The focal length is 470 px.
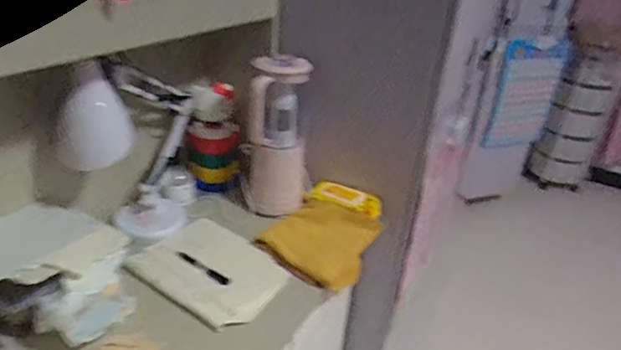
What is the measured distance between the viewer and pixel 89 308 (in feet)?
2.376

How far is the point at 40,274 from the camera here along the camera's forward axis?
0.708 m

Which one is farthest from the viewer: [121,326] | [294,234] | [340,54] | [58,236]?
[340,54]

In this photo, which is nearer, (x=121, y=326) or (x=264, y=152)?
(x=121, y=326)

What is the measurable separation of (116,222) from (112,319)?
27.2 cm

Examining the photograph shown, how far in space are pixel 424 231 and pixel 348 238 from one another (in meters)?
0.282

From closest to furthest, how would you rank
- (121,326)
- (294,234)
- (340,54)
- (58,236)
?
(121,326) → (58,236) → (294,234) → (340,54)

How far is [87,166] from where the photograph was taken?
0.834m

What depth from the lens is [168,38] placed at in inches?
40.70

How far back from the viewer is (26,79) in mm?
756

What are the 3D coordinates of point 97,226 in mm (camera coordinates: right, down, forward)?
(-386, 93, 846)

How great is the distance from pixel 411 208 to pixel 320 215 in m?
0.240

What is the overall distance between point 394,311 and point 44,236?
950 mm

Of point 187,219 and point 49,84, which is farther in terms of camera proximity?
point 187,219

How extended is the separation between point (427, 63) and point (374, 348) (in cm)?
93.1

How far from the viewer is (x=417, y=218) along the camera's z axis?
1.165m

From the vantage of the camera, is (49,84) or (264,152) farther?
(264,152)

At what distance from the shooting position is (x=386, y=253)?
1280mm

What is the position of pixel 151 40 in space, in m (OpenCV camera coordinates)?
(-0.351, -0.297, 1.032)

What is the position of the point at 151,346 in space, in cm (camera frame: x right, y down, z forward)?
(-24.5, 26.4, 72.0)

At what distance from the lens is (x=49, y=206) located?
846 millimetres

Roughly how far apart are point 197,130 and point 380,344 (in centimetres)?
85.5

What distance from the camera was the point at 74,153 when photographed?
0.823 metres
